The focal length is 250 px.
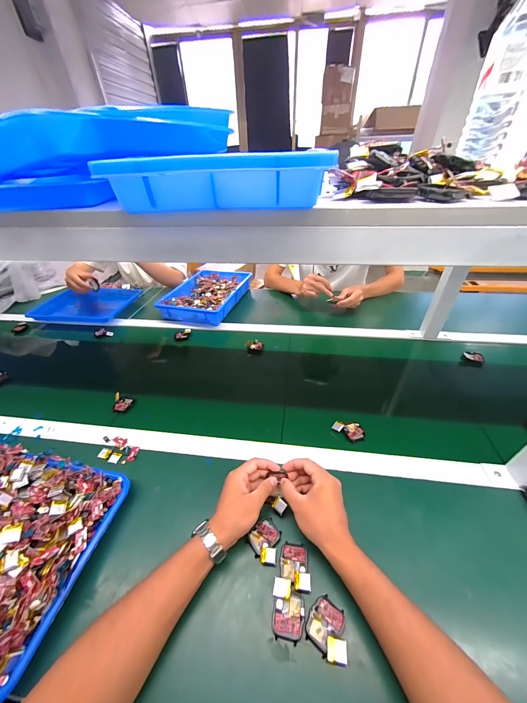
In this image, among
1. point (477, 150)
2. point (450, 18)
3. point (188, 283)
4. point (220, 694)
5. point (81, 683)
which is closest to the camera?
point (81, 683)

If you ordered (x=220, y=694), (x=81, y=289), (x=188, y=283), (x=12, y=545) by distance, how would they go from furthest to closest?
(x=188, y=283) → (x=81, y=289) → (x=12, y=545) → (x=220, y=694)

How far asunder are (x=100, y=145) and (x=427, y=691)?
628 mm

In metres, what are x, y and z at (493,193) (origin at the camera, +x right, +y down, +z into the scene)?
(0.224, -0.154, 0.247)

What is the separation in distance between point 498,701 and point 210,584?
30.6 cm

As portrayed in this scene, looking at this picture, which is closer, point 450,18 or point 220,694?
point 220,694

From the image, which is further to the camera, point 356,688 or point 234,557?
point 234,557

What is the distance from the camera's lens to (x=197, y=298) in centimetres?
96.8

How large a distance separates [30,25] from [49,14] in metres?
0.160

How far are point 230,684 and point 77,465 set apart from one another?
1.234 ft

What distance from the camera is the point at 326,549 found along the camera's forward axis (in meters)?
0.320

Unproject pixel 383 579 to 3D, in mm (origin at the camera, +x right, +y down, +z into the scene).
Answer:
(138, 263, 293)

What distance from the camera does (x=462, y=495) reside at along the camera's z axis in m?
0.420

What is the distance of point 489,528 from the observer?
0.384m

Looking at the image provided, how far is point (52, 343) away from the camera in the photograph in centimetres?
111.0

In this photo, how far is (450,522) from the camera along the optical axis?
394mm

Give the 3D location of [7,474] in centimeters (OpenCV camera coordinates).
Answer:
(-40.8, 19.7, 40.4)

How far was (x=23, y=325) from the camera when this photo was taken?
0.865m

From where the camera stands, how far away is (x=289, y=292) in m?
0.971

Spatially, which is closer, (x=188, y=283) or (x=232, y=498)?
(x=232, y=498)

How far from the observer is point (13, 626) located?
0.290 meters

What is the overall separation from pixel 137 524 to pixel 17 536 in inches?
5.78

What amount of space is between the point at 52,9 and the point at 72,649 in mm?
2920
